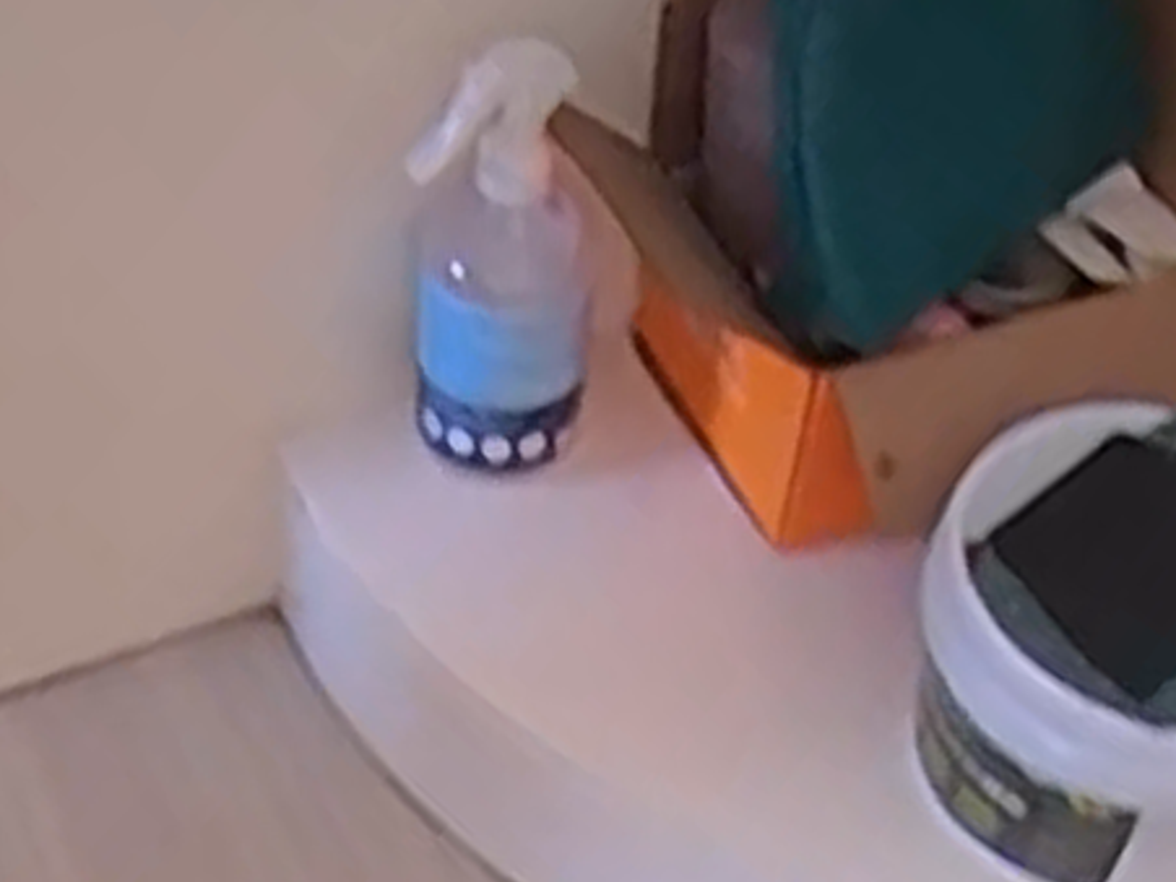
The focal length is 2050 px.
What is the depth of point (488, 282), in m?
0.816
